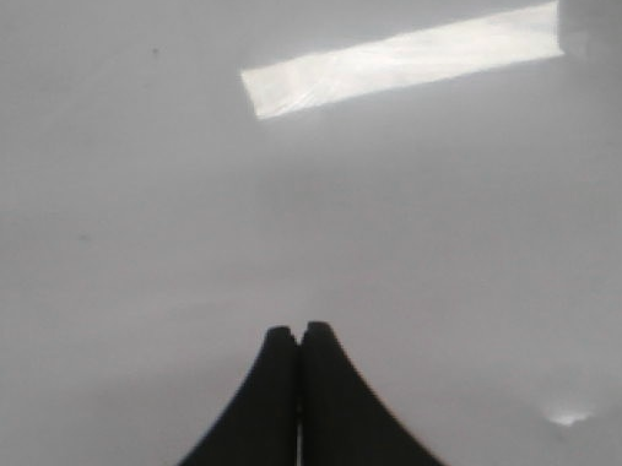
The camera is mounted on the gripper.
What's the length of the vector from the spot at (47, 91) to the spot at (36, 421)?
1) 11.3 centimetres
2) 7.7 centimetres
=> 1
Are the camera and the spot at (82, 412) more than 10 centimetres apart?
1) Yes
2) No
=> 1
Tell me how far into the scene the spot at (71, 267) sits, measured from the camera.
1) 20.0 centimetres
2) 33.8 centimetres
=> 1
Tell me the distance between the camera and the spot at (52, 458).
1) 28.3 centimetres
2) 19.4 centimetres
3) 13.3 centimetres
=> 2
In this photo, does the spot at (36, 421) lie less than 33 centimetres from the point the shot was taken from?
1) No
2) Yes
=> 2
